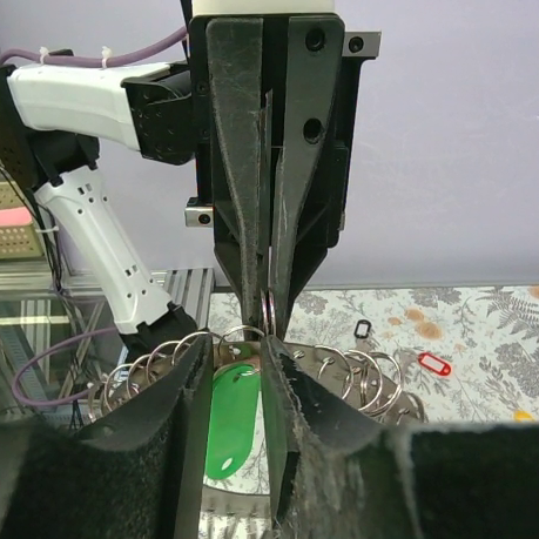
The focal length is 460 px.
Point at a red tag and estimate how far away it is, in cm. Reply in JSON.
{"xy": [436, 364], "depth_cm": 67.5}
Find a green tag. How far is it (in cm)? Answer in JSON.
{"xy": [237, 381], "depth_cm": 15.5}
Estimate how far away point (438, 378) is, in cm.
65.4
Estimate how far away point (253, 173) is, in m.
0.170
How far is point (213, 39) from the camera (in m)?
0.171
